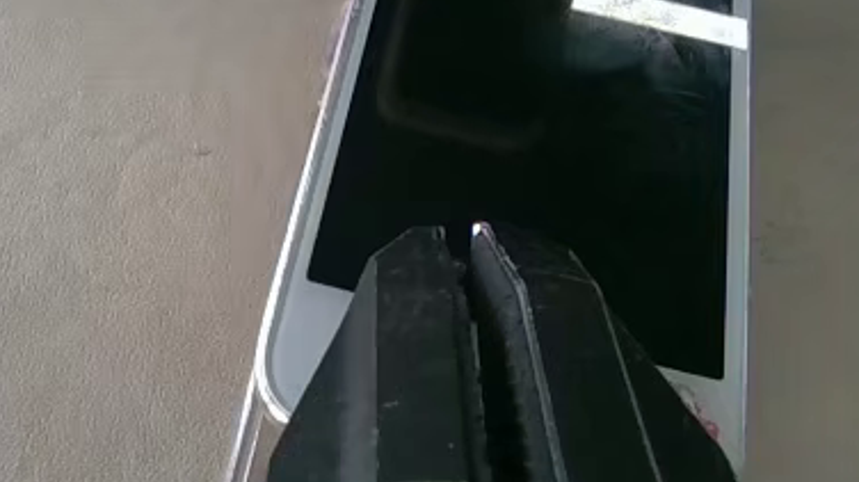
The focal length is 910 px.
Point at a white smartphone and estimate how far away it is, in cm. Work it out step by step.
Location: (542, 62)
Edges: (335, 64), (747, 103)
Apparent size = sqrt((747 - 335)**2 + (103 - 64)**2) = 414 px
Physical size ~ 5.9 cm
Depth = focal length * physical size / apparent size = 910 * 5.9 / 414 = 13.0 cm
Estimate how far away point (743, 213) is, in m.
0.12
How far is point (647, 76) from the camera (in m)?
0.13
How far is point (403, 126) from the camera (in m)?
0.12
